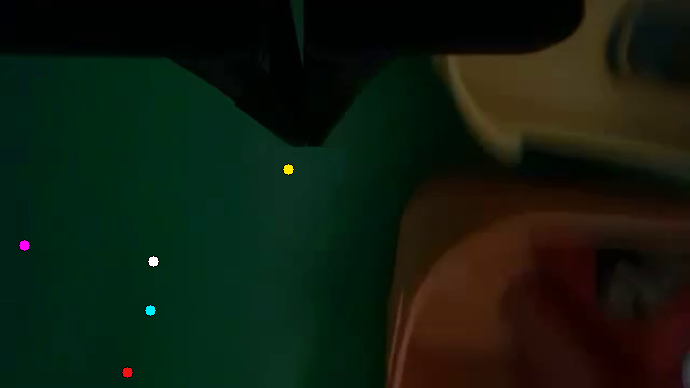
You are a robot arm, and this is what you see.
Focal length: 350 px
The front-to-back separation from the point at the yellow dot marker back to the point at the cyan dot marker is 4.3 centimeters.
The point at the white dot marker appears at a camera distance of 27.1 centimeters.
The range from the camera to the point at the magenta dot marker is 26.5 centimeters.
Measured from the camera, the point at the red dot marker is 31.1 centimeters away.
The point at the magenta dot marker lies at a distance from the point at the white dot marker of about 9.8 centimeters.
